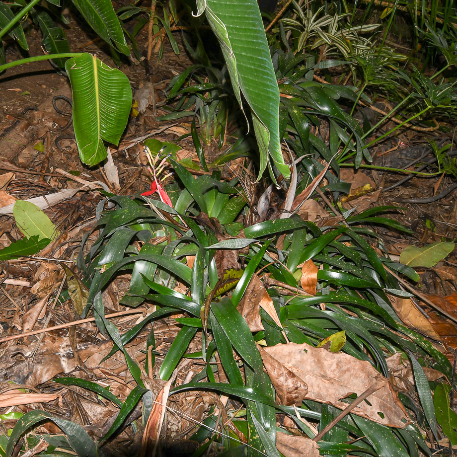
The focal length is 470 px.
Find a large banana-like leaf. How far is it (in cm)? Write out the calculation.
Location: (98, 105)
Opposite edges: (95, 57), (100, 161)
Size in pixels = √((100 - 95)² + (161 - 57)²) = 104 px
Physical size ≈ 23.6 cm
Distance from the camera = focal length · physical size / size in pixels = 470 · 23.6 / 104 = 106.7 cm
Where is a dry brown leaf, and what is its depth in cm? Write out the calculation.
Location: (341, 381)
Opposite edges: (267, 346), (409, 418)
Size in pixels = √((409 - 267)² + (418 - 346)²) = 159 px
Physical size ≈ 28.9 cm
Distance from the camera = focal length · physical size / size in pixels = 470 · 28.9 / 159 = 85.4 cm
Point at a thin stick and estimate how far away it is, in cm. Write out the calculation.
Location: (350, 408)
Opposite edges: (313, 440), (385, 379)
Size in pixels = √((385 - 313)² + (440 - 379)²) = 94 px
Physical size ≈ 16.4 cm
Distance from the camera = focal length · physical size / size in pixels = 470 · 16.4 / 94 = 82.0 cm
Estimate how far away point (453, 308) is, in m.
1.085
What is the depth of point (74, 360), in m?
0.915
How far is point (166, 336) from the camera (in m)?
0.963
